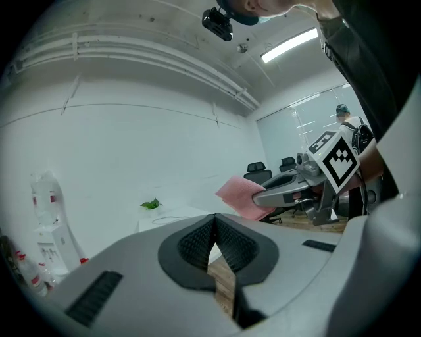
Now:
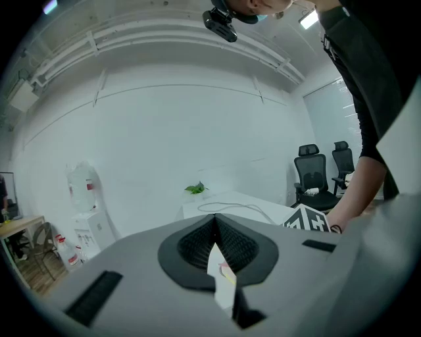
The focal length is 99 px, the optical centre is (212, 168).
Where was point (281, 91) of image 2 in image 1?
[237, 116]
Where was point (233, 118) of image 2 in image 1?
[188, 141]
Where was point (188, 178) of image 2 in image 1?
[144, 195]
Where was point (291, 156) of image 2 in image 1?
[241, 173]
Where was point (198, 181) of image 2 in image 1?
[153, 198]
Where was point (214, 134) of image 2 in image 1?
[169, 155]
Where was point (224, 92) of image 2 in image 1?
[183, 116]
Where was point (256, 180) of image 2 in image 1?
[209, 195]
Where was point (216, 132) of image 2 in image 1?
[171, 153]
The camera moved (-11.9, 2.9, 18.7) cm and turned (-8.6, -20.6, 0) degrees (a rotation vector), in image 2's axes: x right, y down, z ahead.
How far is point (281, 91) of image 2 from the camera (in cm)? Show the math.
In image 1: (237, 116)
Lens distortion: too large to triangulate
Estimated depth ~ 175.2 cm
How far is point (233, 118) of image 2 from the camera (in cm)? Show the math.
In image 1: (188, 141)
Lens distortion: small
With the camera's turn undone = (188, 141) rotated by (8.6, 20.6, 0) degrees = (224, 125)
Disparity in x = 224 - 233 = -9 px, too small to triangulate
Estimated depth ~ 121.4 cm
